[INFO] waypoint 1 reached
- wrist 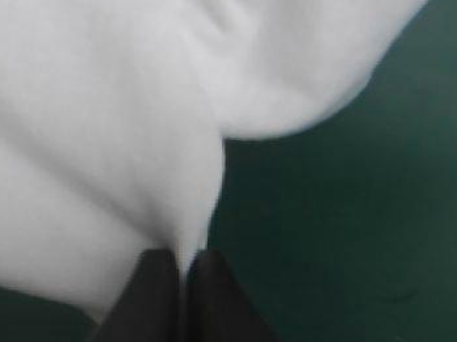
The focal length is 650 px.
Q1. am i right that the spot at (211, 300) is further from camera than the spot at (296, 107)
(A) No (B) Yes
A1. A

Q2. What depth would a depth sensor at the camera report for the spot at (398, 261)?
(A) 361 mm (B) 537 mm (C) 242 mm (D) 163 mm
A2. D

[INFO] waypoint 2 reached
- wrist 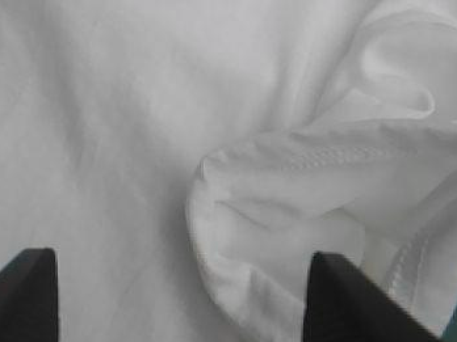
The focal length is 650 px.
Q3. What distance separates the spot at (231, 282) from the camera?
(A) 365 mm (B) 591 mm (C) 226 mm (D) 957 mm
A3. C

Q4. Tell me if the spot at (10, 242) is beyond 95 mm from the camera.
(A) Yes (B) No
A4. A

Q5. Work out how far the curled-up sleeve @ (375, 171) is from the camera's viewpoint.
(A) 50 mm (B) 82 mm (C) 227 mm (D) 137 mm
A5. C

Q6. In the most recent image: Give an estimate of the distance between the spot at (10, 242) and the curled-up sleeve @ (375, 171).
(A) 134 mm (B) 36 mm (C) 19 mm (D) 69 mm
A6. A

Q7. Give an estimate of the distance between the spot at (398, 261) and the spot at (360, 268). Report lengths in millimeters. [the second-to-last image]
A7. 9 mm

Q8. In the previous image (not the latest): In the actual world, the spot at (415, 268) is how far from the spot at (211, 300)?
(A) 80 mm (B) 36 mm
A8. A

